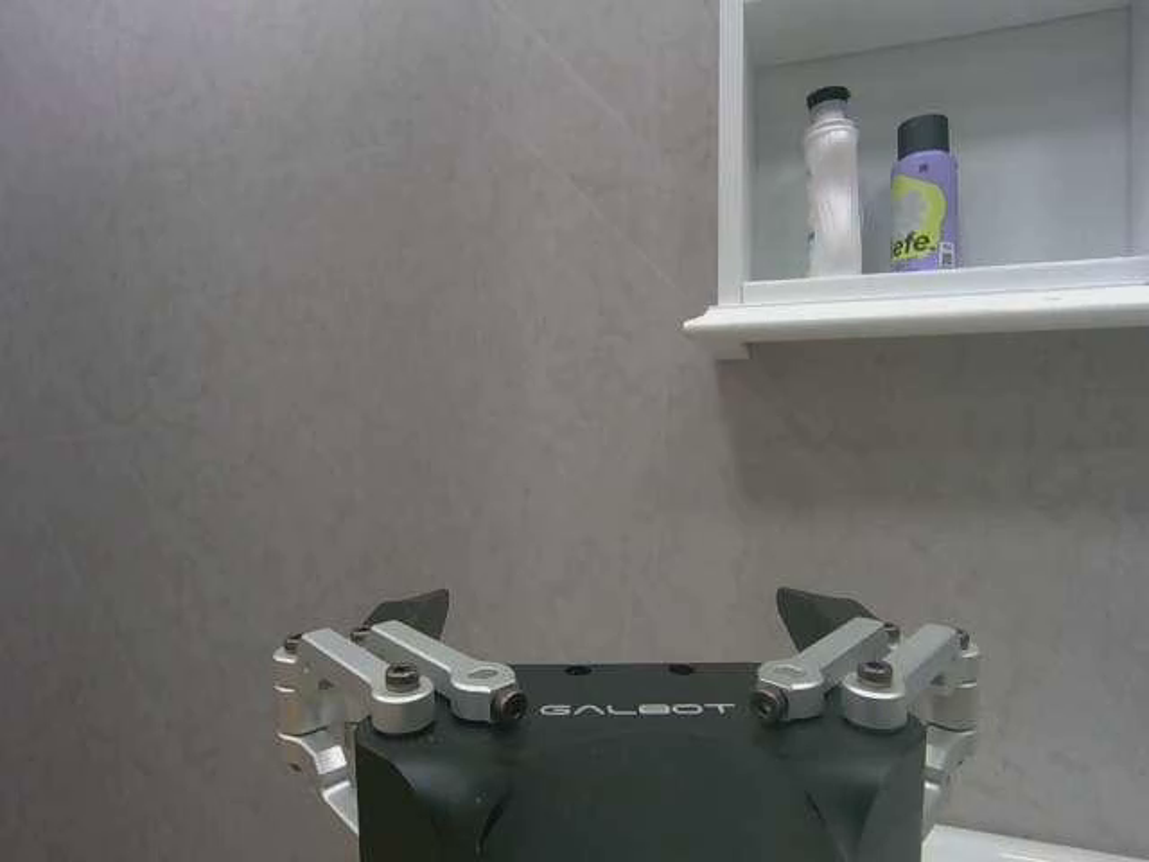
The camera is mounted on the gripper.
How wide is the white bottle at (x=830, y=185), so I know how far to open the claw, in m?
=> My estimate is 0.036 meters.
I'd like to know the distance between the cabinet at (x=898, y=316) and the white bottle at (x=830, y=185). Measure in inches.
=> Around 4.8 inches.
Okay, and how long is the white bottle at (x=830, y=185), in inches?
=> 5.5 inches end to end.
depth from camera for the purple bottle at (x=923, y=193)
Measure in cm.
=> Roughly 49.2 centimeters from the viewpoint.
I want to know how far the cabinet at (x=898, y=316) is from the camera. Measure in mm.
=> Depth: 452 millimeters.
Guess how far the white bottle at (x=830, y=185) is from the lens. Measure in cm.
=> Close to 50.8 centimeters.
